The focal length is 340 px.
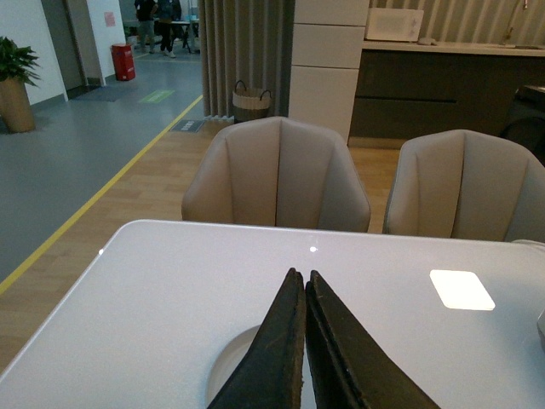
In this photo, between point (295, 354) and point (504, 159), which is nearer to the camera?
point (295, 354)

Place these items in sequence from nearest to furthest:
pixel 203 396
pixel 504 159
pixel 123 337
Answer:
pixel 203 396 < pixel 123 337 < pixel 504 159

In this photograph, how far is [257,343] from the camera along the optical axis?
0.226ft

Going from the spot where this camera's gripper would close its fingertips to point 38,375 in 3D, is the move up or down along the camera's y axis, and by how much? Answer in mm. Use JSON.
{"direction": "down", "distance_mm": 199}

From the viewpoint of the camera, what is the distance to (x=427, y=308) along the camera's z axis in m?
0.565

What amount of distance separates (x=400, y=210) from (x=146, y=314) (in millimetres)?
595

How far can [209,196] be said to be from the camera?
0.858 meters

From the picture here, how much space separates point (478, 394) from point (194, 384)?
0.366 metres

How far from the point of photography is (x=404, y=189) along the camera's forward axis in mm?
833

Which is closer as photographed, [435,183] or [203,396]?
[203,396]

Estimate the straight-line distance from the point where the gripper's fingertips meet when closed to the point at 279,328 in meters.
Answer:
0.030

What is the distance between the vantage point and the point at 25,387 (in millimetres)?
434

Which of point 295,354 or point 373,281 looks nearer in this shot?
point 295,354

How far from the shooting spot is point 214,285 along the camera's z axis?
602 millimetres

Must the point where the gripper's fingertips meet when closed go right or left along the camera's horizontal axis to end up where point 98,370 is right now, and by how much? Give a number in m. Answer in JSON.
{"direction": "left", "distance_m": 0.243}

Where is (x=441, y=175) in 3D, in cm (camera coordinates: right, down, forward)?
(44.0, -8.7, 87.9)

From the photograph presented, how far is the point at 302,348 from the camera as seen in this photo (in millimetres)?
72

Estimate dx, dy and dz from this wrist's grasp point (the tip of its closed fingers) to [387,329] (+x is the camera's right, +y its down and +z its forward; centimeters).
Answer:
(16.9, 16.4, 42.3)

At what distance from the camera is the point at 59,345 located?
488 millimetres

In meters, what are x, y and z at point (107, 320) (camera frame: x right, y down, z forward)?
(-0.257, 0.174, 0.527)

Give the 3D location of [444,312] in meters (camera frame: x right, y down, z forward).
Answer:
(0.283, 0.169, 0.556)

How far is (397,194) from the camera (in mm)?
830

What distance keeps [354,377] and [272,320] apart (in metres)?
0.021

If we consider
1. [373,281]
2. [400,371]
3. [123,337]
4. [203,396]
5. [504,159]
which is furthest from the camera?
[504,159]

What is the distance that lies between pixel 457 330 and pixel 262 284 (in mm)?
322

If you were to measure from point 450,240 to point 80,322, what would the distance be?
73.0 centimetres

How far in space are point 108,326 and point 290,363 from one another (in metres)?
0.541
